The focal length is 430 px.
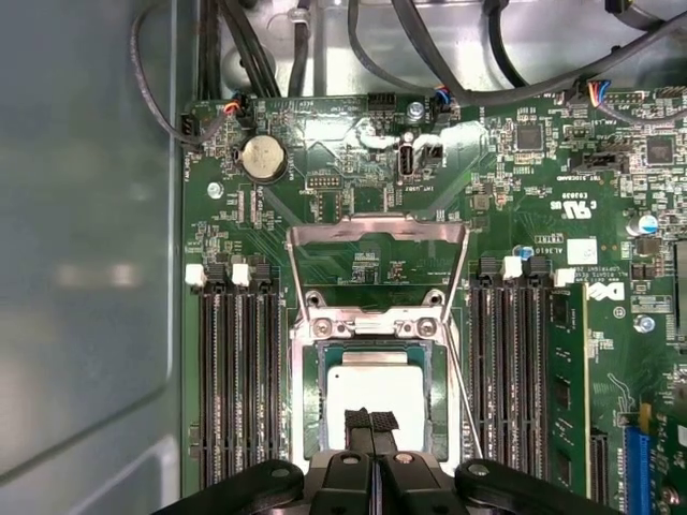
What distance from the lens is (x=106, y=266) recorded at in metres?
0.148

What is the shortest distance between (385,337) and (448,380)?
0.112ft

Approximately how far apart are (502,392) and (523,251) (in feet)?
0.207

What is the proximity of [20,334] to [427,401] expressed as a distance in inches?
5.96

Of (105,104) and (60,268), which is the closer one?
(60,268)

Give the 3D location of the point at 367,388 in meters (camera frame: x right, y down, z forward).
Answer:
(0.010, 0.055, 0.186)

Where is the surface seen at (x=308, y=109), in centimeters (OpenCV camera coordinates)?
(-1.7, -7.3, 20.0)

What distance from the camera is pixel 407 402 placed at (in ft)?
0.606

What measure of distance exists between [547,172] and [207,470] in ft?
0.682

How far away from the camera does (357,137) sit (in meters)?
0.198

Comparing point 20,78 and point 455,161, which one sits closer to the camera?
point 20,78

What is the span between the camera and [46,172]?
0.120 m

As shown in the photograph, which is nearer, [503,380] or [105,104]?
[105,104]

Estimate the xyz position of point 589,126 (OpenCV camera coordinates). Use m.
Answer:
(0.113, -0.063, 0.193)

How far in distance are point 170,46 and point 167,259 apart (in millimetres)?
98

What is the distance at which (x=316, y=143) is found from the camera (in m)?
0.199

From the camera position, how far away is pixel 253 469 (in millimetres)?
101

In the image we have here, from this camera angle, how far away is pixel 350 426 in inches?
5.81

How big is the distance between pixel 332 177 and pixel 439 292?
0.237 ft

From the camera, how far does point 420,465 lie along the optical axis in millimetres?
108

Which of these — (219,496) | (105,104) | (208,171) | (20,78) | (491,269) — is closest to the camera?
(219,496)

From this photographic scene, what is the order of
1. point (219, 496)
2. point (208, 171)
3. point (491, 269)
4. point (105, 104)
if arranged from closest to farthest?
point (219, 496)
point (105, 104)
point (491, 269)
point (208, 171)

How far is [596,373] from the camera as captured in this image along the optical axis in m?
0.189
